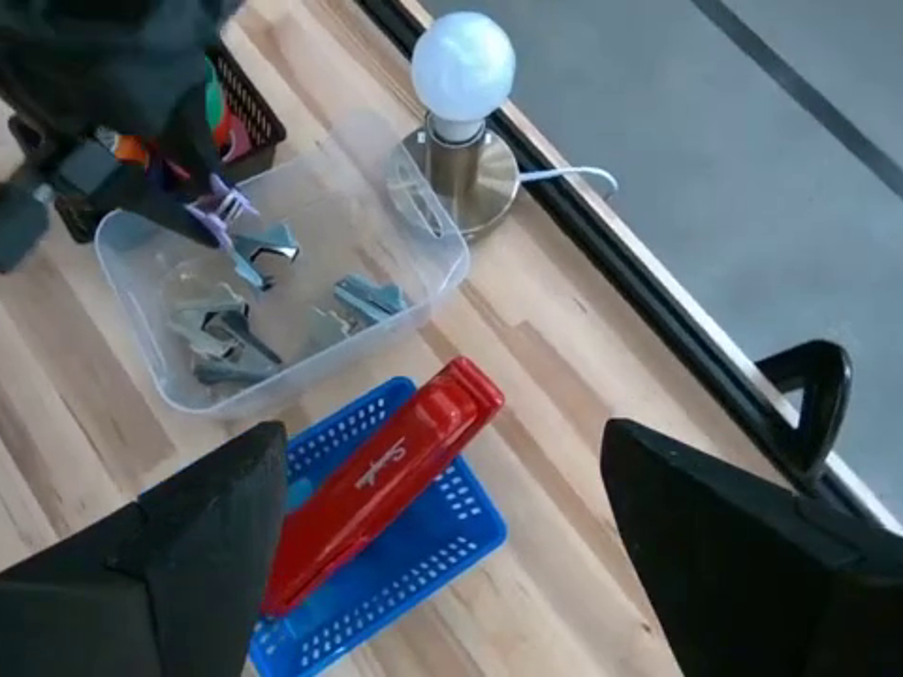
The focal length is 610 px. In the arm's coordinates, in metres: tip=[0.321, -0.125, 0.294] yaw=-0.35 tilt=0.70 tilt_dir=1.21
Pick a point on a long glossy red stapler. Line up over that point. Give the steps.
Long glossy red stapler: at (377, 478)
Spot straight below the gripper: (407, 524)
Gap right in the picture ~ -0.019 m
Gap up in the picture ~ 0.017 m
Picture right, in the arm's axes = (cos(yaw), sin(yaw)) = (cos(-0.35), sin(-0.35)) = (0.939, -0.343)
Picture up, in the arm's axes = (-sin(yaw), cos(yaw)) = (0.343, 0.939)
Move = gap right * picture right + gap up * picture up = -0.019 * (0.939, -0.343) + 0.017 * (0.343, 0.939) = (-0.012, 0.022) m
Target = tip + move = (0.321, -0.125) + (-0.012, 0.022) = (0.309, -0.103) m
Distance to move = sqrt((-0.012)**2 + 0.022**2) = 0.025 m
Lined up to begin with (within 0.02 m)? 0.025 >= 0.02, so no
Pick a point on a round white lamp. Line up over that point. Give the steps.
Round white lamp: at (463, 68)
Spot straight below the gripper: (407, 524)
Gap right in the picture ~ 0.025 m
Gap up in the picture ~ 0.231 m
Picture right, in the arm's axes = (cos(yaw), sin(yaw)) = (cos(-0.35), sin(-0.35)) = (0.939, -0.343)
Picture up, in the arm's axes = (-sin(yaw), cos(yaw)) = (0.343, 0.939)
Move = gap right * picture right + gap up * picture up = 0.025 * (0.939, -0.343) + 0.231 * (0.343, 0.939) = (0.103, 0.208) m
Target = tip + move = (0.321, -0.125) + (0.103, 0.208) = (0.424, 0.083) m
Distance to move = sqrt(0.103**2 + 0.208**2) = 0.232 m
Lined up to begin with (within 0.02 m)? 0.232 >= 0.02, so no
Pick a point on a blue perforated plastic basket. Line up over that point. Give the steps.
Blue perforated plastic basket: at (431, 546)
Spot straight below the gripper: (407, 524)
Gap right in the picture ~ 0.015 m
Gap up in the picture ~ -0.014 m
Picture right, in the arm's axes = (cos(yaw), sin(yaw)) = (cos(-0.35), sin(-0.35)) = (0.939, -0.343)
Picture up, in the arm's axes = (-sin(yaw), cos(yaw)) = (0.343, 0.939)
Move = gap right * picture right + gap up * picture up = 0.015 * (0.939, -0.343) + (-0.014) * (0.343, 0.939) = (0.009, -0.018) m
Target = tip + move = (0.321, -0.125) + (0.009, -0.018) = (0.330, -0.143) m
Distance to move = sqrt(0.009**2 + (-0.018)**2) = 0.02012 m
Lined up to begin with (within 0.02 m)? 0.02012 >= 0.02, so no
